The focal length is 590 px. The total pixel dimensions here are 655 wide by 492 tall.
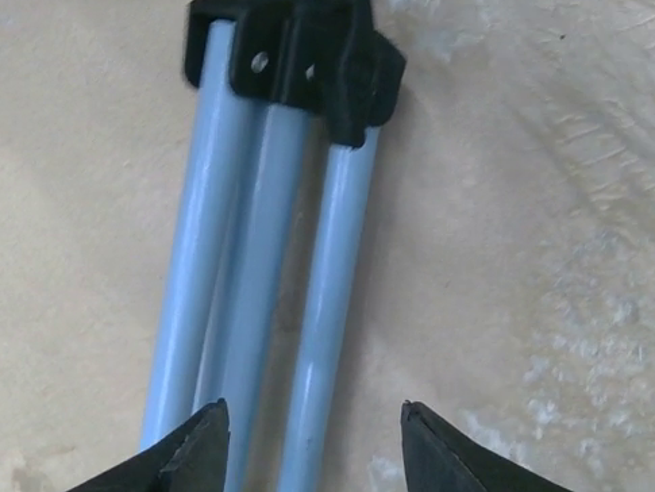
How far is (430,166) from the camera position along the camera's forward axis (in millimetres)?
187

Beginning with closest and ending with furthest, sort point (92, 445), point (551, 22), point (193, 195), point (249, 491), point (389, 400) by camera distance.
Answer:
1. point (193, 195)
2. point (551, 22)
3. point (389, 400)
4. point (249, 491)
5. point (92, 445)

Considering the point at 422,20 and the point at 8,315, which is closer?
the point at 422,20

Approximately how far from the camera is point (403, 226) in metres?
0.191

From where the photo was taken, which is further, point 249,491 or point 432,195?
point 249,491

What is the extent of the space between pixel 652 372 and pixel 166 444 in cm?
14.5

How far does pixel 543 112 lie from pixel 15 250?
0.208 meters

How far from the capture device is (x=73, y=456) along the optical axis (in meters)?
0.245

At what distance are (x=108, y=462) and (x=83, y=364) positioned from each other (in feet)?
0.142

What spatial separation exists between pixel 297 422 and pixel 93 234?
0.109 meters

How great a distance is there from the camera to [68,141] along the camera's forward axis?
0.741 feet

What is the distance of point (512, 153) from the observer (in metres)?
0.179

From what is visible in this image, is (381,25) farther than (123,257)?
No

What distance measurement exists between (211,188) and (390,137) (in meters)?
0.068

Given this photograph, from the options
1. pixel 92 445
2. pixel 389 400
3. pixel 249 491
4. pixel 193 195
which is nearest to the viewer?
pixel 193 195

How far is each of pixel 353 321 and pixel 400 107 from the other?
0.236 ft

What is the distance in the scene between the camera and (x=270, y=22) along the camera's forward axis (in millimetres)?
141

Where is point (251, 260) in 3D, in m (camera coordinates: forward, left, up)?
(0.162, 0.021, -0.004)

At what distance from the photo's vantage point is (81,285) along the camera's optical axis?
233 millimetres

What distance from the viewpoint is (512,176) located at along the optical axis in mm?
180

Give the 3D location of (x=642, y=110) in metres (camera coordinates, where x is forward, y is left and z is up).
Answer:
(0.167, -0.089, 0.038)

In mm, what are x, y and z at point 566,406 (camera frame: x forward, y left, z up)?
(183, -75, -51)

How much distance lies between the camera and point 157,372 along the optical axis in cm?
15.9
